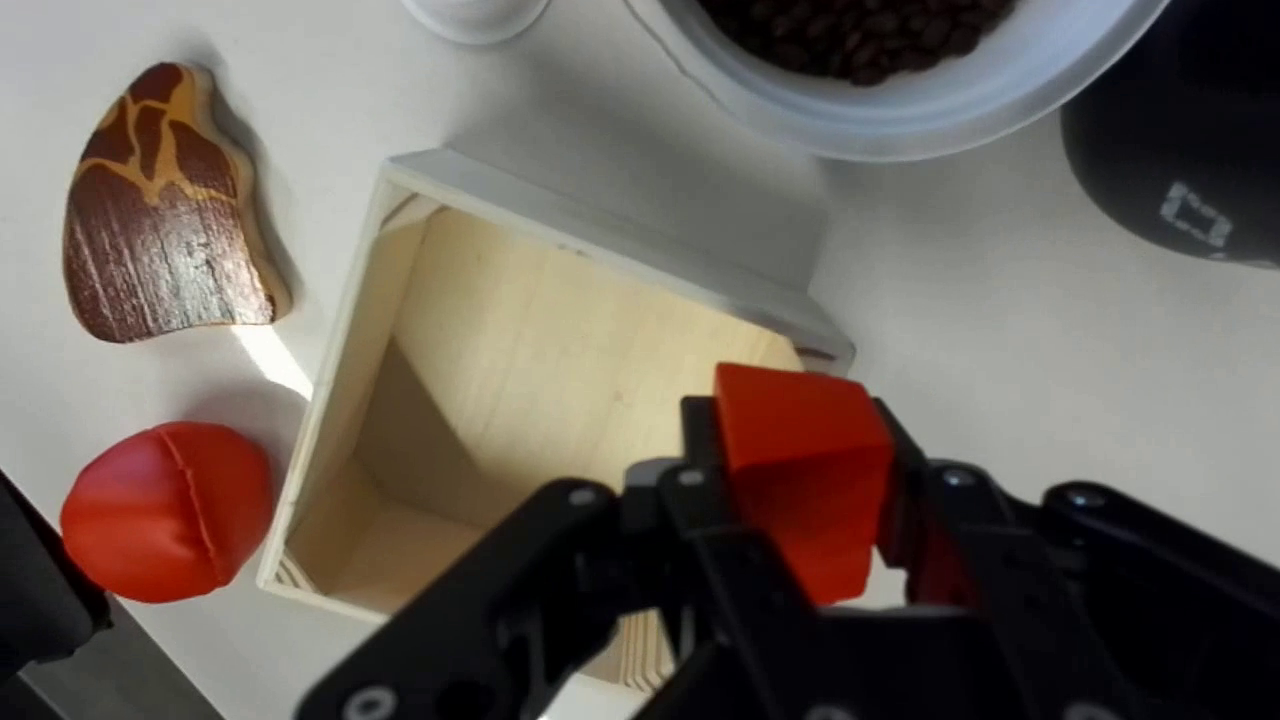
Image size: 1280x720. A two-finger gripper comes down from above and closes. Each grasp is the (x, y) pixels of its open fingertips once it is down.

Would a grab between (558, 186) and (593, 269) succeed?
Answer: No

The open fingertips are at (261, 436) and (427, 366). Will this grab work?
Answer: Yes

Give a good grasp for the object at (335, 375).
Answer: [[310, 341], [402, 375]]

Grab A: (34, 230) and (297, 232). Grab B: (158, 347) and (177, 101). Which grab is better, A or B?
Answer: A

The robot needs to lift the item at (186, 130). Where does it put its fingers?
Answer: [[30, 224], [292, 191]]

